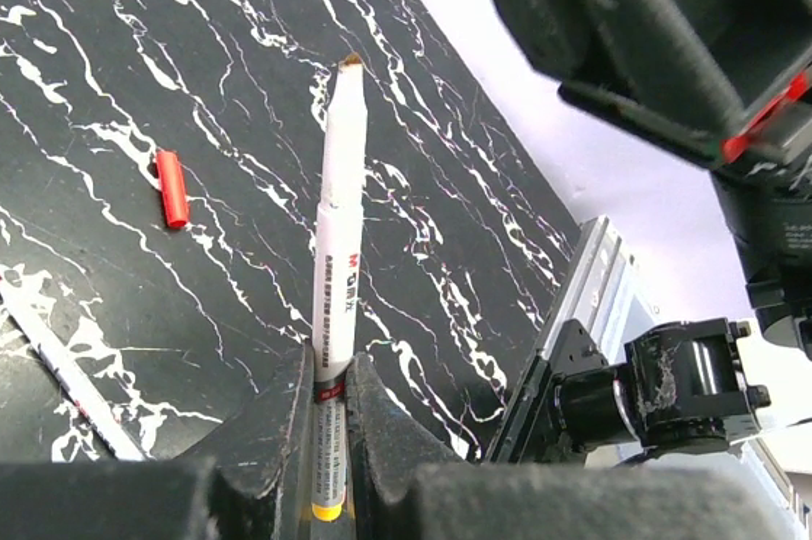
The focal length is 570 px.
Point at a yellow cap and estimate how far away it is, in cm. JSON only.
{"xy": [329, 511], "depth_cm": 16.9}
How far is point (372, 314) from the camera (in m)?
0.387
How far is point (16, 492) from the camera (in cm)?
3.3
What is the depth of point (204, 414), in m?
0.289
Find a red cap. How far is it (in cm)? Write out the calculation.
Location: (167, 163)
Edge pixels: (166, 151), (180, 227)
Apparent span = sqrt((180 - 166)^2 + (227 - 151)^2) = 77 px
Actual span ≈ 4.4 cm
Distance from the camera = focal length * actual span / apparent span = 570 * 4.4 / 77 = 32.6 cm
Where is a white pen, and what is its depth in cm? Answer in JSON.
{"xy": [339, 225], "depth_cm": 12.0}
